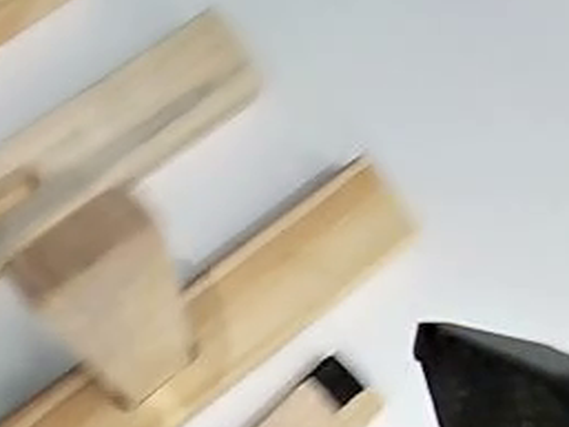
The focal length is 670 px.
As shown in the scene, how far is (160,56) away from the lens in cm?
23.7

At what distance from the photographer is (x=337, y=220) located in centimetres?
22.6

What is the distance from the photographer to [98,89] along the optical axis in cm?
22.9

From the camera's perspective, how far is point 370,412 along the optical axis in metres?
0.21

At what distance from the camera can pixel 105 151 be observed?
0.731 feet

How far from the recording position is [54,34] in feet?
0.84

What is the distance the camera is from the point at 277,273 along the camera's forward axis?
21.7cm

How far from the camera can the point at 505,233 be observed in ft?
0.83

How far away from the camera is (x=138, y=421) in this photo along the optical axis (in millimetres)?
189
